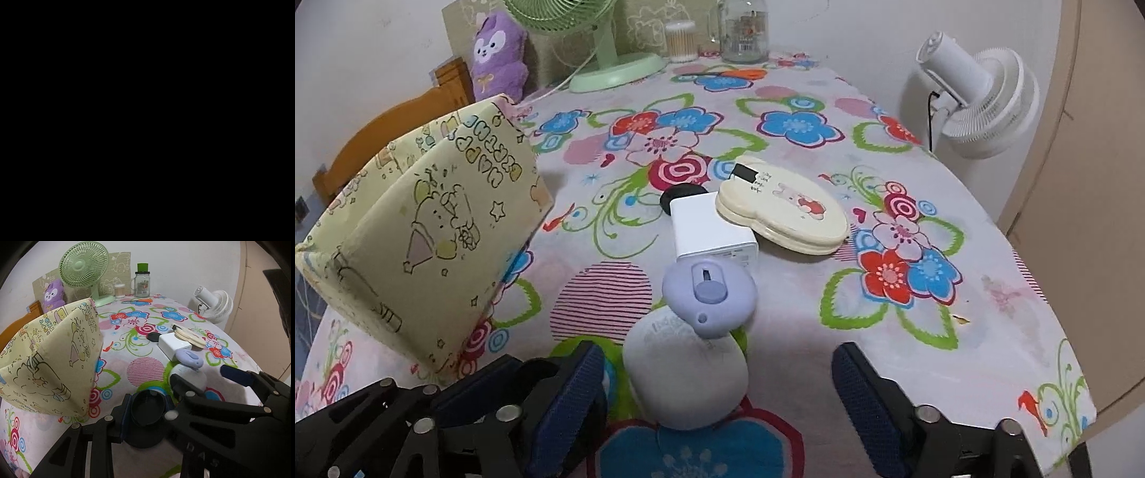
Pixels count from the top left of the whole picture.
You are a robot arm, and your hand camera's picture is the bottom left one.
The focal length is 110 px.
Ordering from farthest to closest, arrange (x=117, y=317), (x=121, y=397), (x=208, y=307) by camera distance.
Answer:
(x=208, y=307) > (x=117, y=317) > (x=121, y=397)

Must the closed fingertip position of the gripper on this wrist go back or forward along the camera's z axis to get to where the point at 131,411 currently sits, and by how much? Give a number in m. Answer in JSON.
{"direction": "back", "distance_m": 0.026}

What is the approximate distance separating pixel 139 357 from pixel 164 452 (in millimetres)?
143

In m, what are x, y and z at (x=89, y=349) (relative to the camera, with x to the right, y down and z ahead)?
(-0.076, -0.025, 0.135)

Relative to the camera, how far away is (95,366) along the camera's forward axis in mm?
158

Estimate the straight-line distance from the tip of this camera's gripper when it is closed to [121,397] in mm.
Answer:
32

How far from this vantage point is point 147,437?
0.319ft

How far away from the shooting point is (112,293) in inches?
20.46

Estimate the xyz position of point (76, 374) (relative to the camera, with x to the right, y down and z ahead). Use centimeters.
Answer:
(-6.9, 0.6, 9.5)

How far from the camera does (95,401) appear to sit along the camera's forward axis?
131mm

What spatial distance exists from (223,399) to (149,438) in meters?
0.117

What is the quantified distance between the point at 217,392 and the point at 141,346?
152 millimetres

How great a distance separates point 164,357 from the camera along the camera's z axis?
7.31 inches

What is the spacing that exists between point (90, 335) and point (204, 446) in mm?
167

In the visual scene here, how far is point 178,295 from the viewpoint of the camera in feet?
2.135

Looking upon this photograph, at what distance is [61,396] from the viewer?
72mm

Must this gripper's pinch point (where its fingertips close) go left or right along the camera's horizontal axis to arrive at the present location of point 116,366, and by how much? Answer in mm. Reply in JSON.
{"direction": "left", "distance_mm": 46}

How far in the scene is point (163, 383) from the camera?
0.151m

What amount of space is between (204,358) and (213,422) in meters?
0.160

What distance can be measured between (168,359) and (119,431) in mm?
140

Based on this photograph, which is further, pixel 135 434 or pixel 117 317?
pixel 117 317

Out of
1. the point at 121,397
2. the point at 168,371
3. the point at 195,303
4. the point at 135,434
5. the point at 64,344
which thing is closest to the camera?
the point at 64,344

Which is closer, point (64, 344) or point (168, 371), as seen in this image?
point (64, 344)

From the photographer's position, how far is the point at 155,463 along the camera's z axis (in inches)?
3.29

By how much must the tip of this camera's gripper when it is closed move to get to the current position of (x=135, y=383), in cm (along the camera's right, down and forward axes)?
(-1.5, -1.4, 2.0)

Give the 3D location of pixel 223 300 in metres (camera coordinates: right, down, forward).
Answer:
(0.498, -0.436, 0.487)

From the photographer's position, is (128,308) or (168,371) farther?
(128,308)
